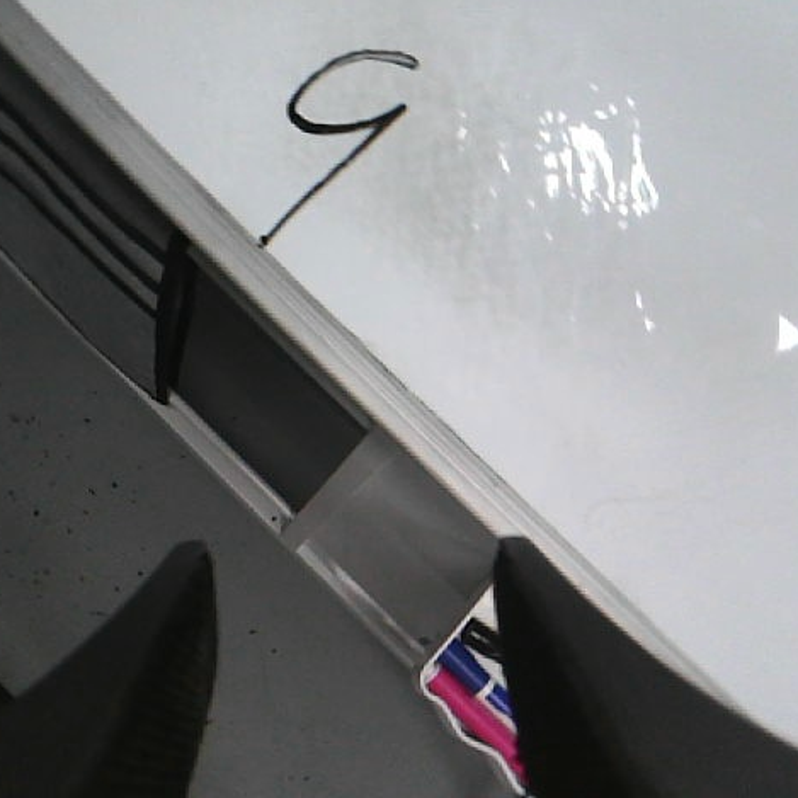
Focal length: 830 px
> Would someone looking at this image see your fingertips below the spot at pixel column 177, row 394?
yes
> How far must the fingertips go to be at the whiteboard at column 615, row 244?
21.9cm
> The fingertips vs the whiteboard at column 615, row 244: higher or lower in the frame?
lower
